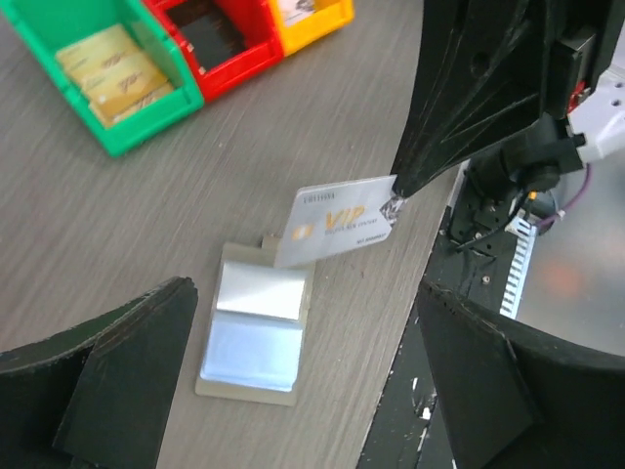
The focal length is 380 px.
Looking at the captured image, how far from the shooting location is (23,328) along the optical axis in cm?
37.5

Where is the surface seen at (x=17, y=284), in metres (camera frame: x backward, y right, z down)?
(-0.384, -0.301, 0.049)

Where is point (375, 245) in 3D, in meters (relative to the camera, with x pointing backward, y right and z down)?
(-0.468, 0.075, 0.011)

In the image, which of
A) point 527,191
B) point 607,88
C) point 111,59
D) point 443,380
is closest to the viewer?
point 443,380

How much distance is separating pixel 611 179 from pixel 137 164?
0.656 m

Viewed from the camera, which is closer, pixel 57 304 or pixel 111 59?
pixel 57 304

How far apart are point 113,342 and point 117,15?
51.8 centimetres

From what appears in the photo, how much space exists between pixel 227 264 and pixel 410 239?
8.82 inches

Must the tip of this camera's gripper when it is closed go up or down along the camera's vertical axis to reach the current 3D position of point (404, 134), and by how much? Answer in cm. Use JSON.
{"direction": "up", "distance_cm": 7.0}

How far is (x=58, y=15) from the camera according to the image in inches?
16.52

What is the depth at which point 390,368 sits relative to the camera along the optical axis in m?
0.431

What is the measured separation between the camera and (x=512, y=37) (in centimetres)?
13.9

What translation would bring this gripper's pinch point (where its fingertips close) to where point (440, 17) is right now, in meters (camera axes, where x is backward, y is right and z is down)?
(-0.006, 0.055, -0.108)

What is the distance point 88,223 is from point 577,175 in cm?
64.8

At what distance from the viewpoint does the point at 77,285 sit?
1.295ft

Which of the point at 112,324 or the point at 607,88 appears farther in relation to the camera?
the point at 607,88

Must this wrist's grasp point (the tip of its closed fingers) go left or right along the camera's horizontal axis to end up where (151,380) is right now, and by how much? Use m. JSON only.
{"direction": "left", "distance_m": 0.042}

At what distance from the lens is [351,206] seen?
0.199 meters

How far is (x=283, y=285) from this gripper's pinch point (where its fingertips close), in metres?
0.280

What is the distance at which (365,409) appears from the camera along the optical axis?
414mm

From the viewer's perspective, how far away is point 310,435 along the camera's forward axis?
397 millimetres

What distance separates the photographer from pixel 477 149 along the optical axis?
202mm

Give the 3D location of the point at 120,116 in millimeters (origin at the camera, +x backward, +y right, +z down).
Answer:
(-443, -225, -140)

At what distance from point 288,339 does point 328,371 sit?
0.057m

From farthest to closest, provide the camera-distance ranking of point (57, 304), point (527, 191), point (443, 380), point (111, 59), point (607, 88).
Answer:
point (111, 59), point (527, 191), point (57, 304), point (607, 88), point (443, 380)

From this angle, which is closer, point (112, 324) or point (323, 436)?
point (112, 324)

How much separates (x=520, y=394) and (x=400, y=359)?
37.9 cm
